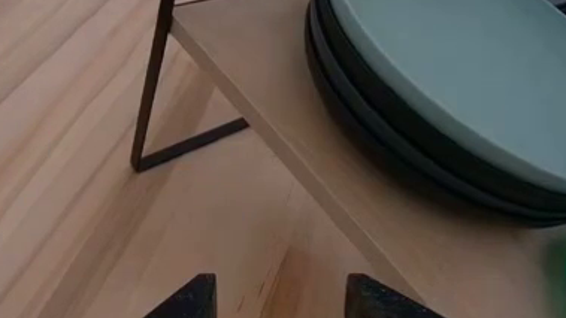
Query: What lateral offset do the fingertips have to make up to be aligned with the matte black round plate at pixel [377, 129]?
Result: right by 5.0 cm
Query: how far forward must the claw go to be level with the matte black round plate at pixel [377, 129]
Result: about 12.8 cm
Query: Am I supposed to move up or down in my camera frame to point at the matte black round plate at pixel [377, 129]?
Result: up
